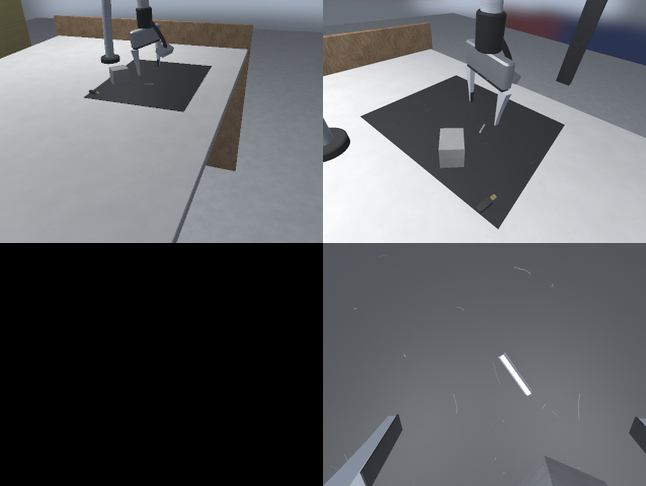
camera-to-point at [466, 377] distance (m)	0.148
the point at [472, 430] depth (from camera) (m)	0.167
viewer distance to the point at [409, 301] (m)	0.128
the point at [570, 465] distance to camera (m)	0.177
